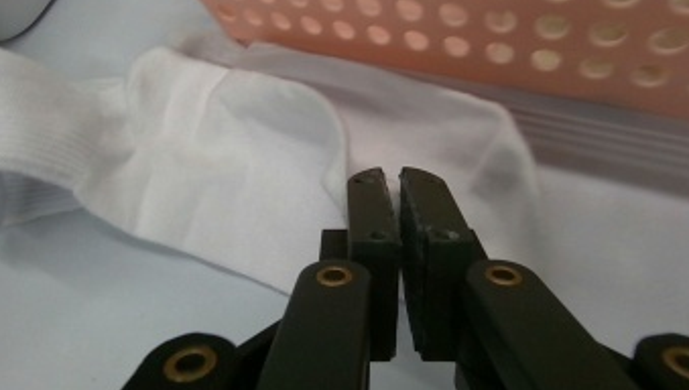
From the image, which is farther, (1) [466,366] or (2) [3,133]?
(2) [3,133]

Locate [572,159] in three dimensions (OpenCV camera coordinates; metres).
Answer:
(0.078, -0.012, 0.149)

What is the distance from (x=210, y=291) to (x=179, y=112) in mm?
82

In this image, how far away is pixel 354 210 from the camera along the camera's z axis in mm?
93

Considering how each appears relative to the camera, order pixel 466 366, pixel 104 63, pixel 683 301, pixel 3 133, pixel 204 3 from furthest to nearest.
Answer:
1. pixel 104 63
2. pixel 204 3
3. pixel 3 133
4. pixel 683 301
5. pixel 466 366

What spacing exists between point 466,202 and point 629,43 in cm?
6.6

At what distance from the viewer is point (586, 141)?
15.0 centimetres

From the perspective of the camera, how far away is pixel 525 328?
61 mm

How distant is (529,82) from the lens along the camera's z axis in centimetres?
15.5

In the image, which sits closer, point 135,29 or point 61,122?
point 61,122

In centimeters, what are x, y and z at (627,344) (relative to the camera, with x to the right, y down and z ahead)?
(8.0, 4.3, 12.4)

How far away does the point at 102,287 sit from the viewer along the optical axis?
0.183m

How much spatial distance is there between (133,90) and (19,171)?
0.200 feet

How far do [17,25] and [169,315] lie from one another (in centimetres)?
21.9

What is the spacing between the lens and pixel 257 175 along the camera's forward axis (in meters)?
0.174

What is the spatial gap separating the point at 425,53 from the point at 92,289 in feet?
0.536

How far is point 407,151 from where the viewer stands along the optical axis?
0.547ft

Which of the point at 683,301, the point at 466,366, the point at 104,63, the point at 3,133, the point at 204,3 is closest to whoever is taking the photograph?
the point at 466,366

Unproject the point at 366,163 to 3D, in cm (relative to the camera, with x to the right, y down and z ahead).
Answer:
(0.9, -1.2, 16.9)

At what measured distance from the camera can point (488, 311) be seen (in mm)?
65

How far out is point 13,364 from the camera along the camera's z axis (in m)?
0.180

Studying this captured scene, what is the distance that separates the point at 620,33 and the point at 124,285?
19.4 cm

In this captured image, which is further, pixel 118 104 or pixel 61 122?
pixel 118 104
